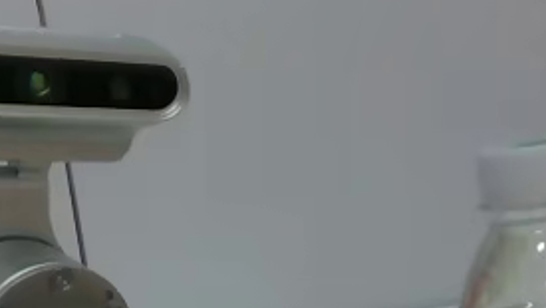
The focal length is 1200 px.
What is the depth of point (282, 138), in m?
0.906
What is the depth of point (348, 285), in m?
0.938
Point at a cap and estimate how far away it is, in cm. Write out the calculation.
Location: (533, 173)
Edges: (526, 144), (534, 205)
Size in pixels = √((534 - 526)² + (205 - 144)²) = 62 px
Actual size ≈ 1.9 cm
Depth = focal length · actual size / size in pixels = 1200 · 1.9 / 62 = 36.8 cm
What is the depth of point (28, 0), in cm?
84.8
